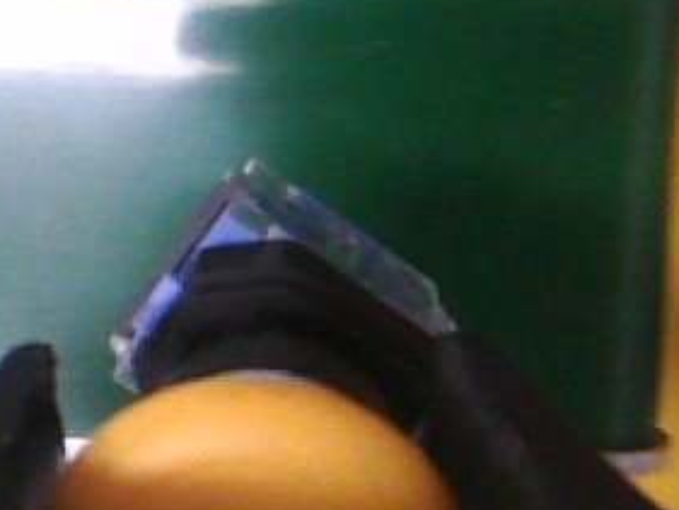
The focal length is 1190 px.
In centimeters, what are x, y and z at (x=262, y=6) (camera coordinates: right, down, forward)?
(-1.5, -4.9, 22.9)

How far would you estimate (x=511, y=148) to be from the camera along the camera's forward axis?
23.7 cm

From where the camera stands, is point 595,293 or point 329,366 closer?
point 329,366

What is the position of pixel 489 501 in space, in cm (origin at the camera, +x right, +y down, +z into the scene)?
(1.1, 1.8, 9.5)

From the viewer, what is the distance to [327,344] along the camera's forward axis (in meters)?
0.128

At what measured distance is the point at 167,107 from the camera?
0.759 feet

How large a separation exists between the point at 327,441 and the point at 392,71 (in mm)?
147

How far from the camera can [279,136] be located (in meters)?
0.234

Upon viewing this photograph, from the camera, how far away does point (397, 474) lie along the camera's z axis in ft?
0.314

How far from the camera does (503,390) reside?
0.103 meters

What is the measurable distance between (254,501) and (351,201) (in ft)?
0.489

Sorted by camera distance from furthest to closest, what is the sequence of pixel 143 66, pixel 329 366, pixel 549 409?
pixel 143 66 → pixel 329 366 → pixel 549 409

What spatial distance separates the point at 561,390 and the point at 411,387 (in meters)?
0.123

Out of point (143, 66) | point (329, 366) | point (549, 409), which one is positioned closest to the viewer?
point (549, 409)

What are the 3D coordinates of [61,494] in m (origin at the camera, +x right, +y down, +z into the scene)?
(-0.022, 0.019, 0.095)

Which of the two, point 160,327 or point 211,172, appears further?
point 211,172

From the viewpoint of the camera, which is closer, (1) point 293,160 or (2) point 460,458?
(2) point 460,458

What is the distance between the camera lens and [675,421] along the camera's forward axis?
0.321m

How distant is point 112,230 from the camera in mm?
235

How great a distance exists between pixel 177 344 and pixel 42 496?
34 millimetres

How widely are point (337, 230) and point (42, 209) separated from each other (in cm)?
10.1

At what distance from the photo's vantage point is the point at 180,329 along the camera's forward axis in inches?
5.06

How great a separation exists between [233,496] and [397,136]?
0.496ft
